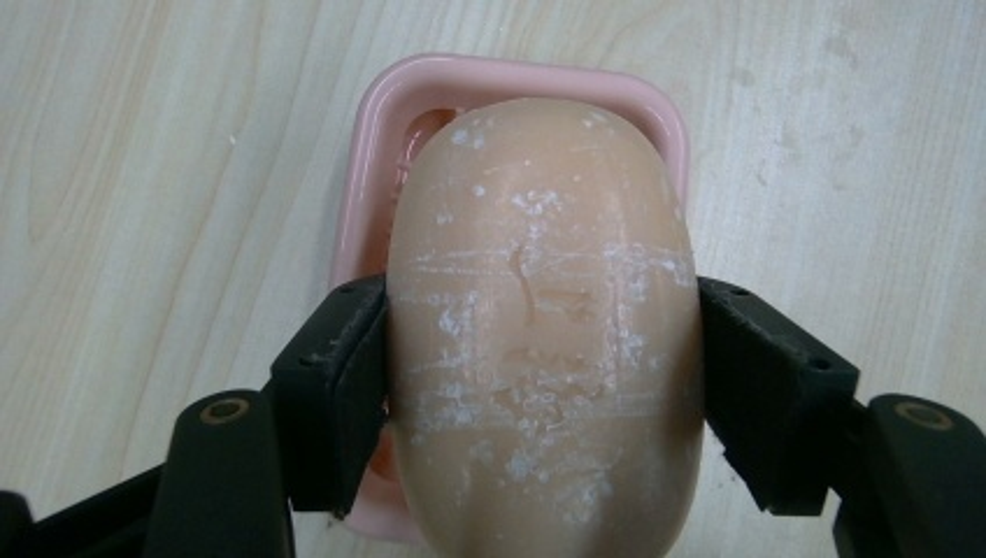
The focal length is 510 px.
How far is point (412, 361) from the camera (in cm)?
8.0
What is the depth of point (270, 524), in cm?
4.9
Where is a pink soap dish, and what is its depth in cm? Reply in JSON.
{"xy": [433, 87], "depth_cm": 13.5}
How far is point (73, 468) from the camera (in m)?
0.160
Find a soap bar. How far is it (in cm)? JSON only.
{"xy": [545, 326], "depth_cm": 7.5}
